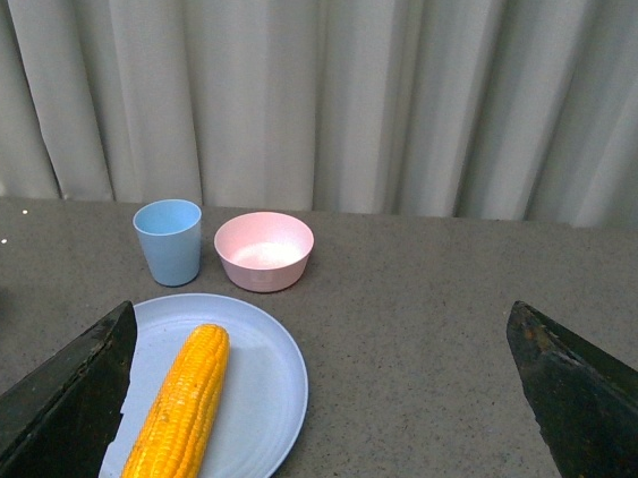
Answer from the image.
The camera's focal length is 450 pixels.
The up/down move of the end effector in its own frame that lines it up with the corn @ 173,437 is 22.8 cm down.
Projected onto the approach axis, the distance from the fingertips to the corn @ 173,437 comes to 11.8 cm.
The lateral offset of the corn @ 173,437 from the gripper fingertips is 8.1 cm to the left.
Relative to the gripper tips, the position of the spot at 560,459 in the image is lower.
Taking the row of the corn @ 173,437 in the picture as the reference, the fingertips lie above it.
